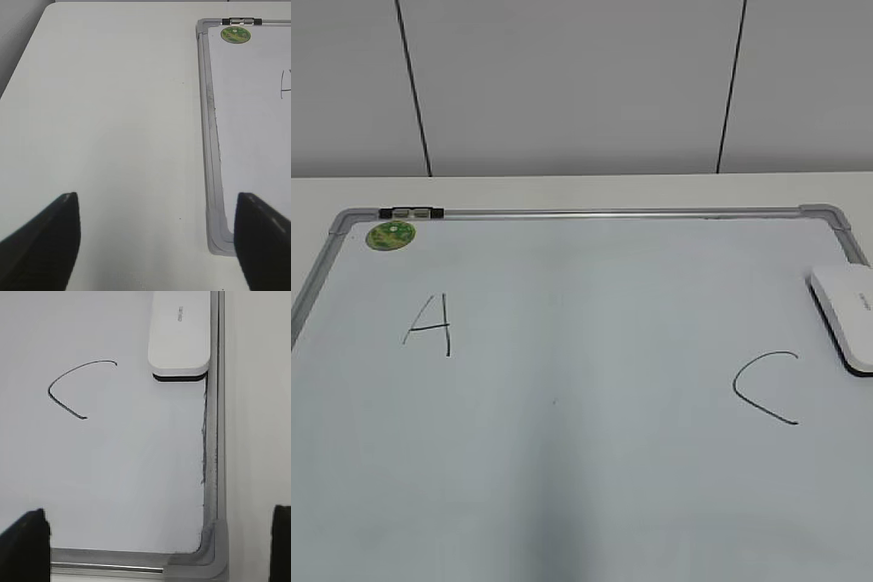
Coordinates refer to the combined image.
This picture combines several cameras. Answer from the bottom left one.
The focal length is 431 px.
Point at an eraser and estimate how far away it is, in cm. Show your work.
Pixel: (180, 332)
Opposite edges: (149, 330), (210, 330)
Size in the image = 210 - 149 = 61 px
True size: about 6.4 cm
Depth = focal length * true size / size in the image = 431 * 6.4 / 61 = 45.2 cm
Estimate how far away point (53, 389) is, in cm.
44.1
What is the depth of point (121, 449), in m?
0.39
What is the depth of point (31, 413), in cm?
42.4
